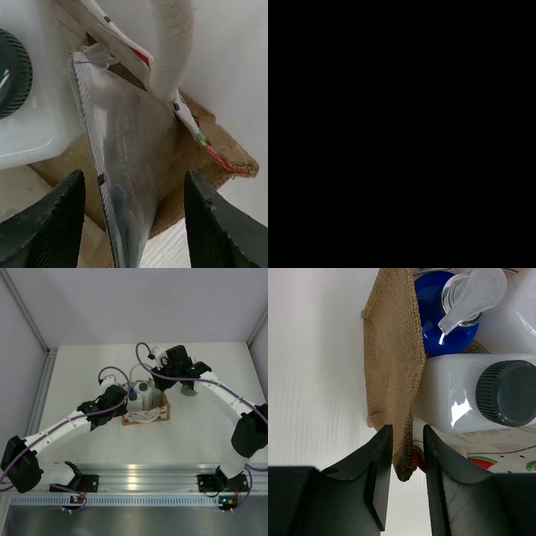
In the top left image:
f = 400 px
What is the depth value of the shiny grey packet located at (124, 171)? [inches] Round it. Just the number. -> 5
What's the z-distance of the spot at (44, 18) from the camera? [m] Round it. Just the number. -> 0.15
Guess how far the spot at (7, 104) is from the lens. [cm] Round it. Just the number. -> 14
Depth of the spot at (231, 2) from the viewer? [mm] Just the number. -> 301
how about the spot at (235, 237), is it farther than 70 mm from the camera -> yes
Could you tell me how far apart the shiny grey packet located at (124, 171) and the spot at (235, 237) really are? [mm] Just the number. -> 59
